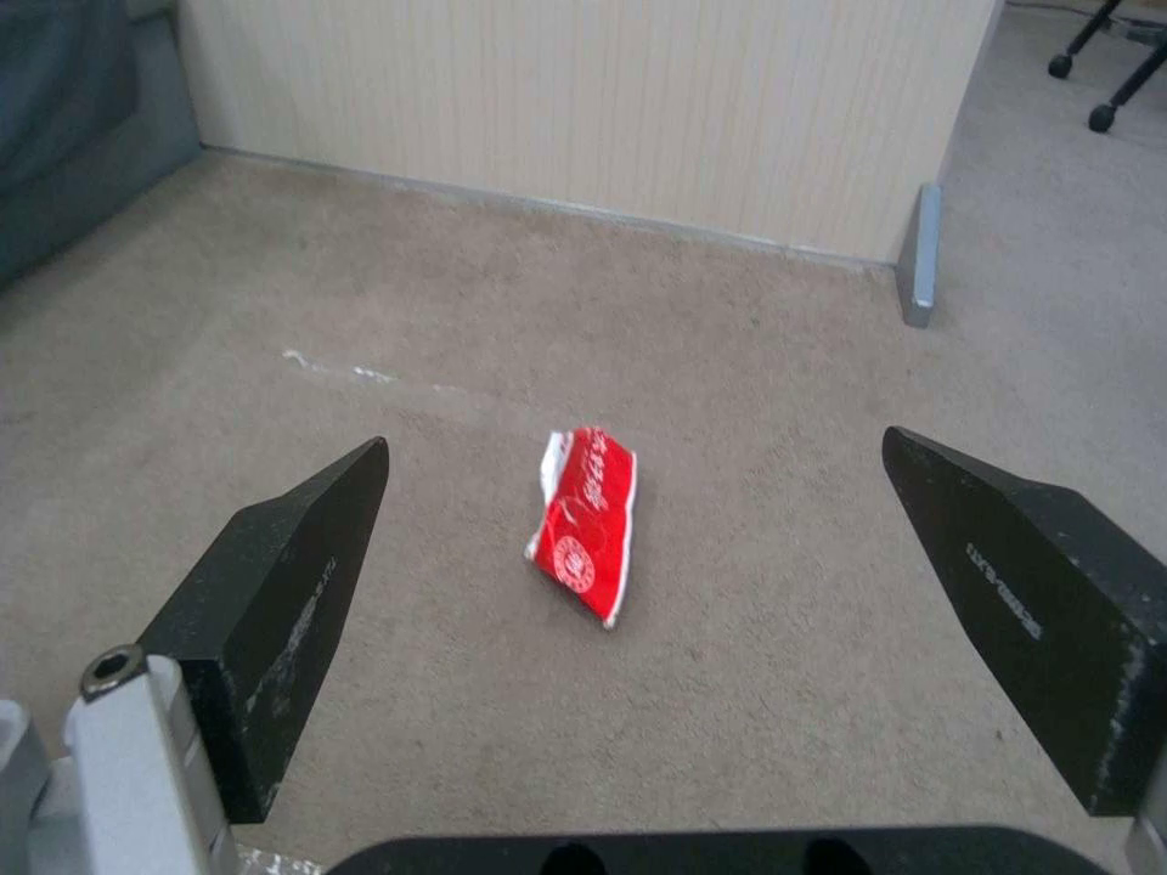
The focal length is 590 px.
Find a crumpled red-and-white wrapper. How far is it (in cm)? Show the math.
Position in the image: (585, 521)
Edges: (572, 592), (601, 430)
Apparent size = √((601 − 572)² + (592 − 430)²) = 165 px
Real size ≈ 15.1 cm
Depth = focal length × real size ÷ apparent size = 590 × 15.1 ÷ 165 = 54.0 cm
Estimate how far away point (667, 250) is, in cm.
94.1
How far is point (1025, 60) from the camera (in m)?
1.953
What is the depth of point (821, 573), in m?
0.579
